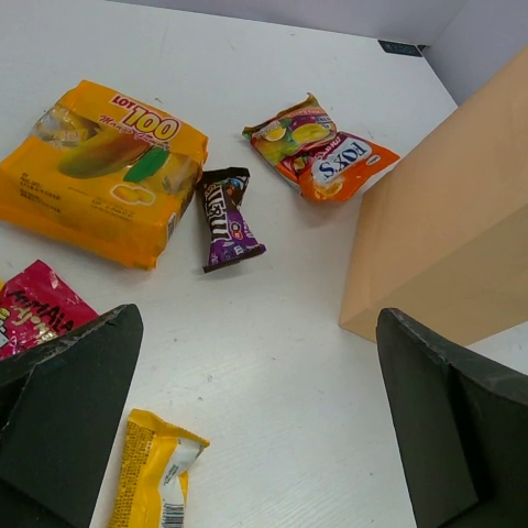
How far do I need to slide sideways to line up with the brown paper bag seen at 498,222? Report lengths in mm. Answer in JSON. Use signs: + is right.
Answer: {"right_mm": 167}
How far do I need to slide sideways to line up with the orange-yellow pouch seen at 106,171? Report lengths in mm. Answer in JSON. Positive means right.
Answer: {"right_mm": -136}
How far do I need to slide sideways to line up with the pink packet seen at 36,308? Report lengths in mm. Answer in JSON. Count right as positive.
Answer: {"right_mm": -181}
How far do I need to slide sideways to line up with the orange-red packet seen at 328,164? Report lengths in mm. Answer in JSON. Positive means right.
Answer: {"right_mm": 68}
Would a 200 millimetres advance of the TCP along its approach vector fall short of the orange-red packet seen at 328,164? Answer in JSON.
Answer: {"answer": true}
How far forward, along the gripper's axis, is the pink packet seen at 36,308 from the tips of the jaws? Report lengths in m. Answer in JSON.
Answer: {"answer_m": 0.106}
